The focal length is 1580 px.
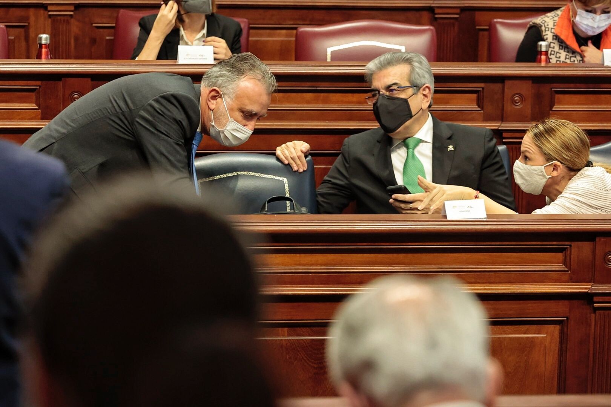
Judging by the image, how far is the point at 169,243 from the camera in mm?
937

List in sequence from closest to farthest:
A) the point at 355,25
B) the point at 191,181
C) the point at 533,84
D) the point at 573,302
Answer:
the point at 573,302 → the point at 191,181 → the point at 533,84 → the point at 355,25

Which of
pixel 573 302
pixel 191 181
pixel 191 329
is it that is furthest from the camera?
pixel 191 181

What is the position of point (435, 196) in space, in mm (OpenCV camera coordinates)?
(439, -24, 5332)

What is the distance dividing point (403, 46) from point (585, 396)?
18.6 feet

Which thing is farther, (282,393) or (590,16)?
(590,16)

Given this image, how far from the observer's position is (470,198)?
536cm

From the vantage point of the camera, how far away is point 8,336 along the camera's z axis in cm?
210

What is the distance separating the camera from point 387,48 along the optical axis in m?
7.76

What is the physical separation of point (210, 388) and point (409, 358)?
27cm

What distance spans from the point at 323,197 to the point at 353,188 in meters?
0.12

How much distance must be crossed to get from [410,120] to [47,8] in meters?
3.38

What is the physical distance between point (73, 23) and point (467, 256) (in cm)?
516

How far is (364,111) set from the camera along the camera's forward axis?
6.70m

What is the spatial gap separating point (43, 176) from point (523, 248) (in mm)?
2284

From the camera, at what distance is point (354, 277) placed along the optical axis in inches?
161

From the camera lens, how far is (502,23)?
27.5 feet

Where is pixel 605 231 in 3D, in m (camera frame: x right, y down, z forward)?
(0.78, 0.07, 4.14)

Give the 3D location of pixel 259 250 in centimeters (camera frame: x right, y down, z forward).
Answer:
(-3, 3, 118)

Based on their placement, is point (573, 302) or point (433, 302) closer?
point (433, 302)

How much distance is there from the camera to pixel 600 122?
22.2ft

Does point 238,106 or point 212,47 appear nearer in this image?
point 238,106

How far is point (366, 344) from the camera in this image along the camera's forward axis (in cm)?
118
